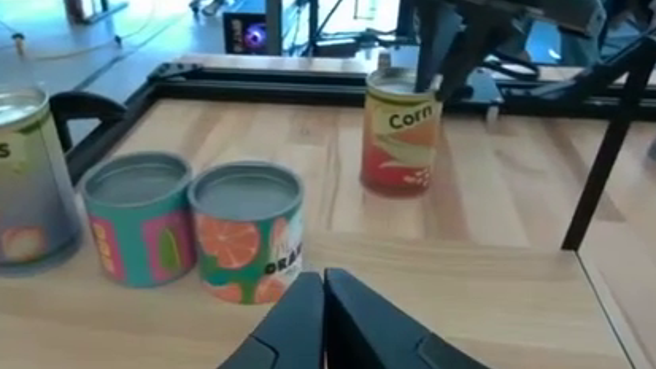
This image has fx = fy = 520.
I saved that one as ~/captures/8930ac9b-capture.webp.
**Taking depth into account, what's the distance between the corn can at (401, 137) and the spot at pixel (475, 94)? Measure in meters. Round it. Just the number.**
0.23

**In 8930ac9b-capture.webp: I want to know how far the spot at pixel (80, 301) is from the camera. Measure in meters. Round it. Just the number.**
0.28

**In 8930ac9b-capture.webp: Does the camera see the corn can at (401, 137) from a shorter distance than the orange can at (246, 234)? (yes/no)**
no

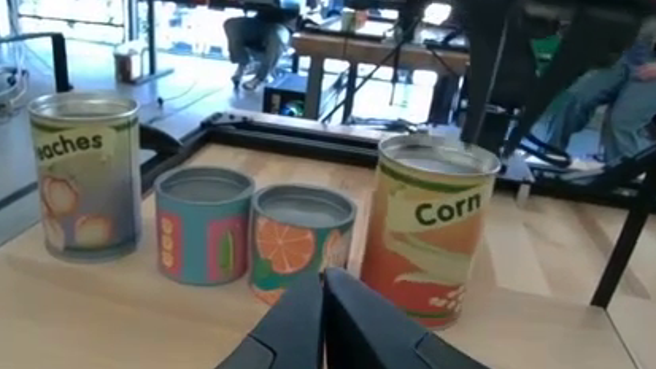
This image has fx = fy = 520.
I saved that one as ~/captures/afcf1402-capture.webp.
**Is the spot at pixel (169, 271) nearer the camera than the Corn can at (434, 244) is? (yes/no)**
no

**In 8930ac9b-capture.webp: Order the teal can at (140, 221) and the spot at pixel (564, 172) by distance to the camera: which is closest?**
teal can at (140, 221)

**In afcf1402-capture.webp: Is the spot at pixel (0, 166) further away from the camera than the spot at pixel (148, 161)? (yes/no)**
yes

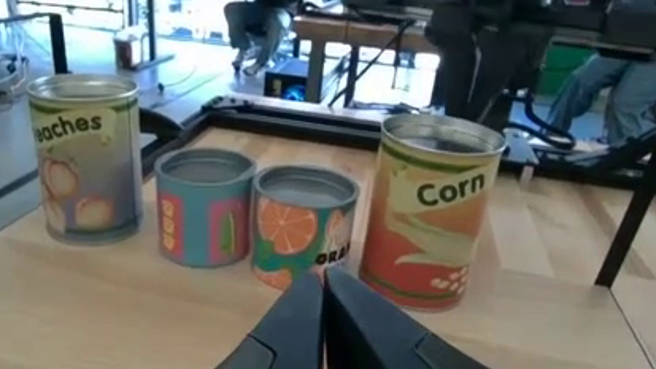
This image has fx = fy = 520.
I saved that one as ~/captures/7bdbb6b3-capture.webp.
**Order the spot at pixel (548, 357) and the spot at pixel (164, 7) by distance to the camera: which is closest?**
spot at pixel (548, 357)

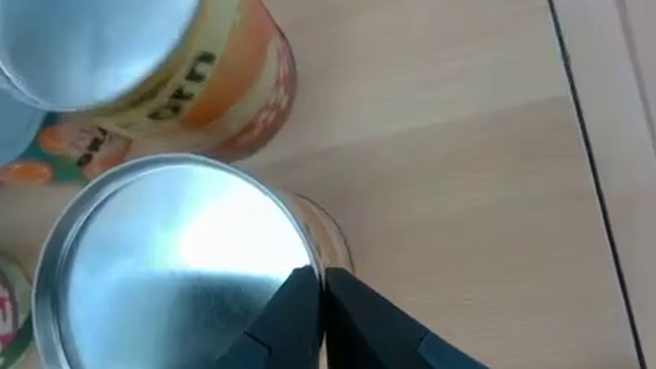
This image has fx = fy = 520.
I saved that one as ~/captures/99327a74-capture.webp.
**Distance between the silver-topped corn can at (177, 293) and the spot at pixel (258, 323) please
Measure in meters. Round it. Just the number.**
0.04

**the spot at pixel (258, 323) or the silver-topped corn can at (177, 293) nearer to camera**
spot at pixel (258, 323)

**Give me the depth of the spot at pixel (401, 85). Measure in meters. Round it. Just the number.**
0.20

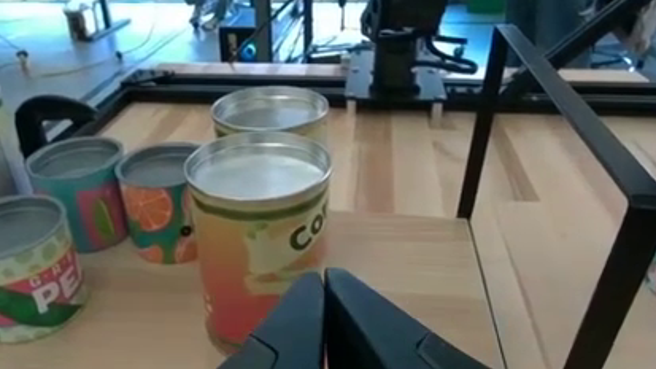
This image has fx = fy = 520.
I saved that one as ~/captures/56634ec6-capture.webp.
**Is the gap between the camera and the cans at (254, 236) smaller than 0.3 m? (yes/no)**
yes

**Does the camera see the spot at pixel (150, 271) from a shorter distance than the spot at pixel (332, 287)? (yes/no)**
no

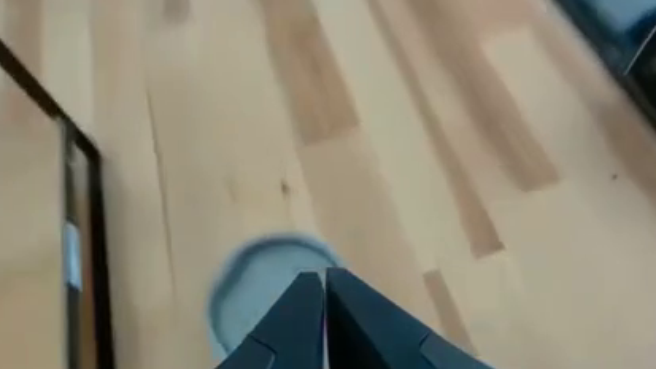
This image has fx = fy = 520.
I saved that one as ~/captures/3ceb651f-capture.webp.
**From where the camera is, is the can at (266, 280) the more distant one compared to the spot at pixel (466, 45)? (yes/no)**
no

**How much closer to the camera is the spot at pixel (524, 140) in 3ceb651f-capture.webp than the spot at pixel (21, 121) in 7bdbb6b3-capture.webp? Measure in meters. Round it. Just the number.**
2.54

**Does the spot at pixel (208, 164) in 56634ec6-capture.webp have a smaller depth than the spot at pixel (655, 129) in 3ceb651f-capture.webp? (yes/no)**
yes

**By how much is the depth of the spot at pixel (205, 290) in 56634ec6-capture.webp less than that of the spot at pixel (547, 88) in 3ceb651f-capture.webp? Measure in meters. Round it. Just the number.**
0.07

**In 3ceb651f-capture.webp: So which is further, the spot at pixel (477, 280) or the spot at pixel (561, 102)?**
spot at pixel (561, 102)

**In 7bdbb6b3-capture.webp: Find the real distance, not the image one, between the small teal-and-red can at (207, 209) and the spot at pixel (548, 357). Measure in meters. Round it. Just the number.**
0.21

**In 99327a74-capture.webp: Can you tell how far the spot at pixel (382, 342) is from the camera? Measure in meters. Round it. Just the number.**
0.07

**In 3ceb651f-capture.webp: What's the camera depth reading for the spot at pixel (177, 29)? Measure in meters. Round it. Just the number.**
0.39

